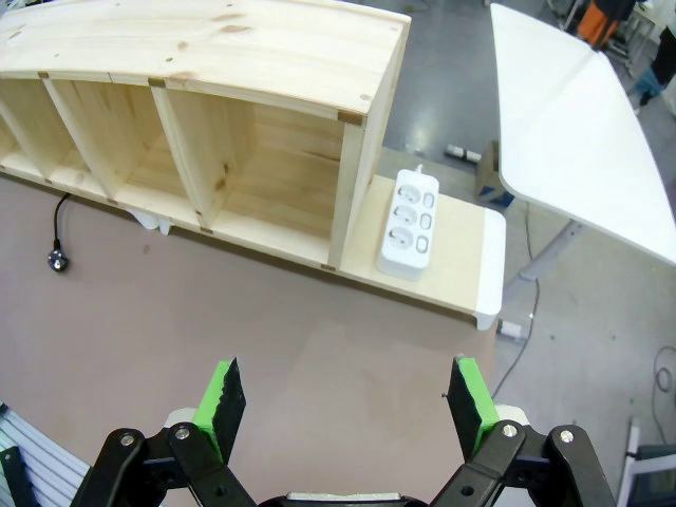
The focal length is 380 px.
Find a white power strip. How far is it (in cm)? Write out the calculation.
Pixel: (409, 229)
Opposite edges: (388, 216), (433, 226)
Size in the image = √((433 − 388)² + (226 − 216)²) = 46 px
True size ≈ 6.9 cm
Distance from the camera = focal length × true size ÷ size in the image = 380 × 6.9 ÷ 46 = 57.0 cm
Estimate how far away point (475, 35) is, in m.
2.808
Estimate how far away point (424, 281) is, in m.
0.550
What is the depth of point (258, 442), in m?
0.469
